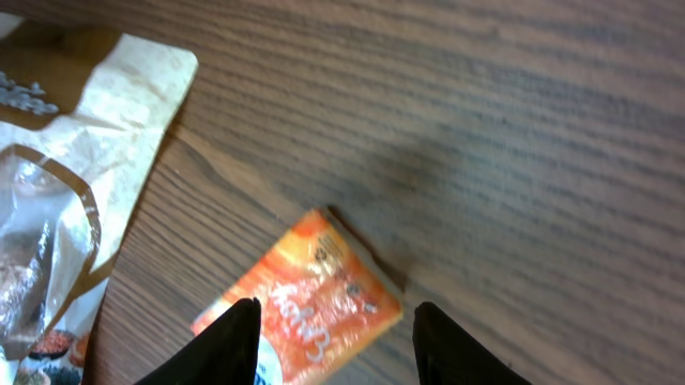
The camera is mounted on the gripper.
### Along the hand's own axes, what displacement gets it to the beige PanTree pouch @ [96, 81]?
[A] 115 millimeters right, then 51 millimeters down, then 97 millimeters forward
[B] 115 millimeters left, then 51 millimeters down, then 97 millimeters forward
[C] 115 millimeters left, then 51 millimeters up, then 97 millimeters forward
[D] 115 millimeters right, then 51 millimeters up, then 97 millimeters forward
[C]

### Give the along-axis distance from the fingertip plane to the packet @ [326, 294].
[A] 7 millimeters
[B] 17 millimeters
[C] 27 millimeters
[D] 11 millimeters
[C]

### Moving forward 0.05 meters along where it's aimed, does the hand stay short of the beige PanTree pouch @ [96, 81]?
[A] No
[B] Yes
[B]

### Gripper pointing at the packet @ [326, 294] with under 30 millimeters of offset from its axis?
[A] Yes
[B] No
[A]

